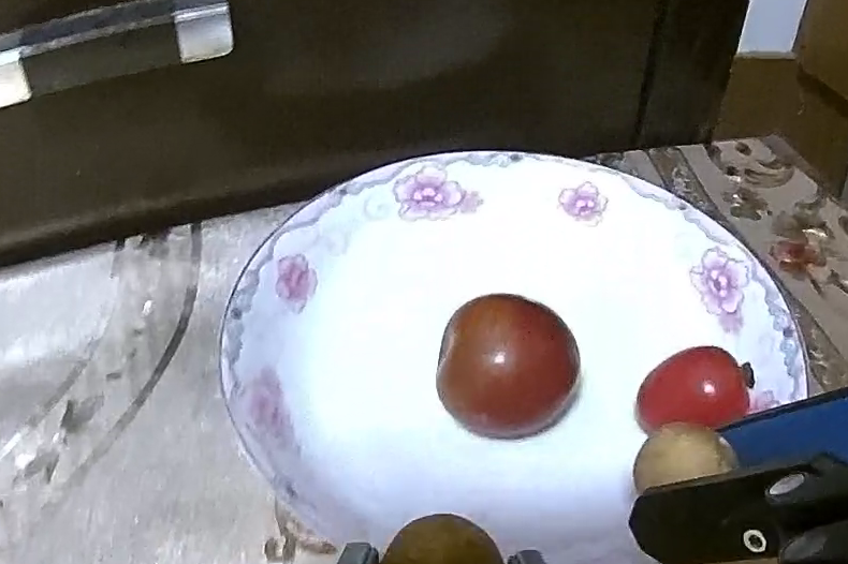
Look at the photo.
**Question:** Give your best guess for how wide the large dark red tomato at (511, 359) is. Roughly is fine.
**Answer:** 0.04 m

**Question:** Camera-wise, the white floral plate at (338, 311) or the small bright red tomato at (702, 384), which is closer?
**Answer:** the small bright red tomato

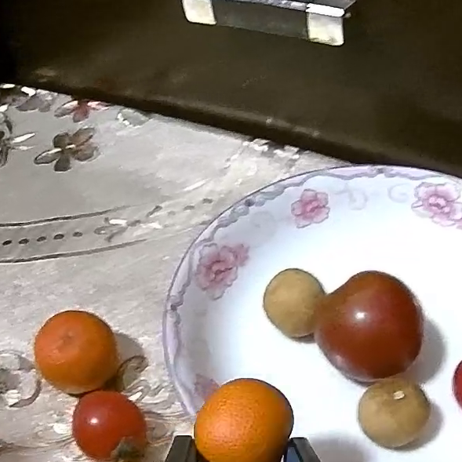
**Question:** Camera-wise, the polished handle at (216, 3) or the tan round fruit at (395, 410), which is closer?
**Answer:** the tan round fruit

